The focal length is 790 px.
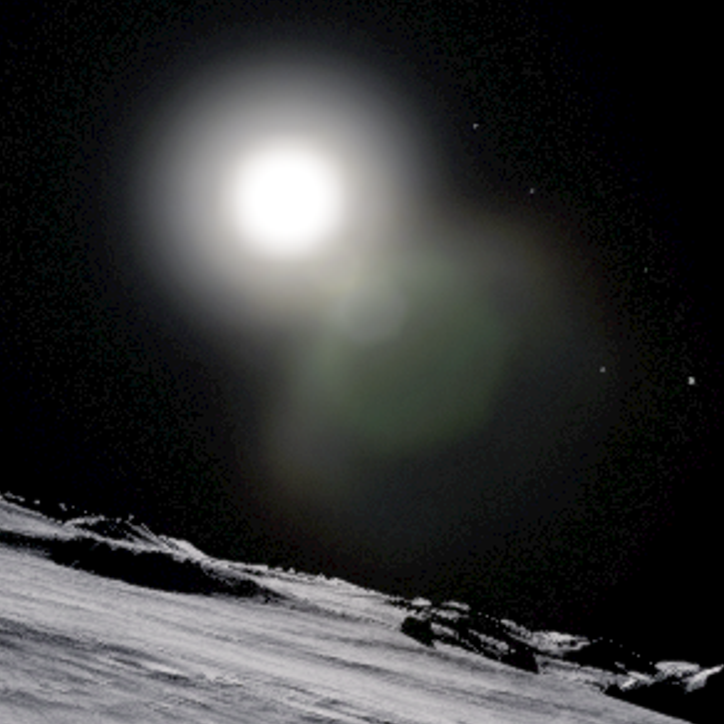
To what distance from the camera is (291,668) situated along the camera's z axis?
24594 mm

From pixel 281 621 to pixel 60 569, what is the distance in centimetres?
1374

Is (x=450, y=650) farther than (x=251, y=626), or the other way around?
(x=450, y=650)

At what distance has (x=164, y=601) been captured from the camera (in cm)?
4281

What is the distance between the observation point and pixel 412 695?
84.0 ft

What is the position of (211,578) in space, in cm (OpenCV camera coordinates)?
(-1145, 1623, 6163)

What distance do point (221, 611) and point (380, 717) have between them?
98.7 feet

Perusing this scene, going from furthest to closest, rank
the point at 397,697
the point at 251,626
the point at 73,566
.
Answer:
the point at 73,566 > the point at 251,626 > the point at 397,697

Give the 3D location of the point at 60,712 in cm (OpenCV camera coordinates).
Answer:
(-404, 465, 1103)

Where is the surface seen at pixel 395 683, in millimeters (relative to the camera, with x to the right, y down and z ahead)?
(1090, 10921, 28447)

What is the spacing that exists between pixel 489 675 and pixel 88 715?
127 ft

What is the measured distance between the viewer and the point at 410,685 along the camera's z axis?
28955 millimetres

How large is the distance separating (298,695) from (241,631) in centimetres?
1704

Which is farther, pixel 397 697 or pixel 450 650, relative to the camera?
pixel 450 650

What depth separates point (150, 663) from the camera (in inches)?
708

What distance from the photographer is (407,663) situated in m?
41.5

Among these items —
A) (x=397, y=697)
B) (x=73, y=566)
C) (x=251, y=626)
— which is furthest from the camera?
(x=73, y=566)

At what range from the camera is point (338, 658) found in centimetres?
3329

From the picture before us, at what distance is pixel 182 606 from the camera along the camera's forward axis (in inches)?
1664

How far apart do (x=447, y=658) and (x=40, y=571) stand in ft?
81.6

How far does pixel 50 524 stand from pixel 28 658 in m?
66.2

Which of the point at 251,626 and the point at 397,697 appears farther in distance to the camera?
the point at 251,626

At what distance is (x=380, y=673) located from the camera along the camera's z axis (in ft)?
102
